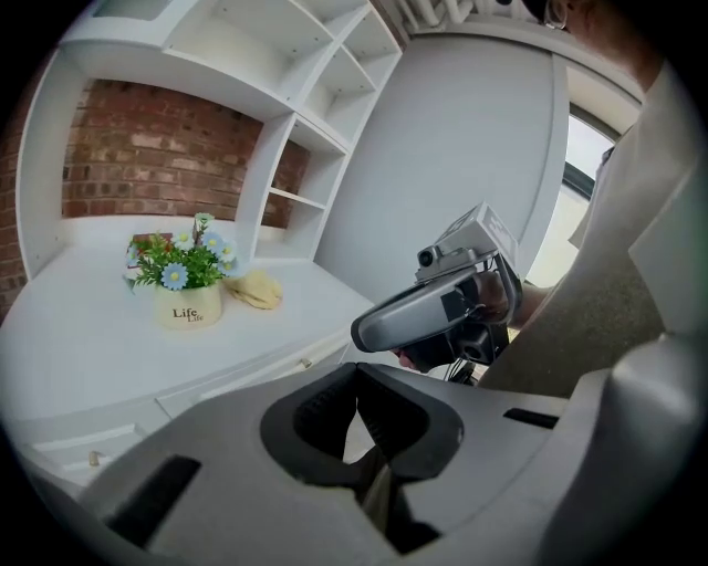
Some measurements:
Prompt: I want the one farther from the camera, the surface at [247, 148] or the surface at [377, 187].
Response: Checking the surface at [247, 148] against the surface at [377, 187], the farther from the camera turns out to be the surface at [377, 187].

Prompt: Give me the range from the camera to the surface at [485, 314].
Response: The image puts the surface at [485, 314] at a depth of 12.9 cm.

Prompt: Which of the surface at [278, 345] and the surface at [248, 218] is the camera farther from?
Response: Between the surface at [278, 345] and the surface at [248, 218], the object deeper in the scene is the surface at [248, 218].

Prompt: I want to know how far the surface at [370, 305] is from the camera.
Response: The surface at [370, 305] has a depth from the camera of 60.4 cm.

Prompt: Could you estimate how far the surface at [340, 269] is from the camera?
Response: The surface at [340, 269] sits 107.7 cm from the camera.

